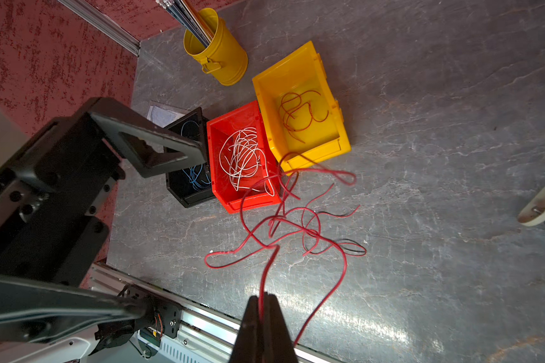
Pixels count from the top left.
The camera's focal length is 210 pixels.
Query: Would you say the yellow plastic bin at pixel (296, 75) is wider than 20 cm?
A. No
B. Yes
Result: A
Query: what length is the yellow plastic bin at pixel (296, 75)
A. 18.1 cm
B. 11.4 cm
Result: A
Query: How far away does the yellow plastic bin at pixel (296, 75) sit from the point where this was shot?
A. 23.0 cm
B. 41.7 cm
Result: B
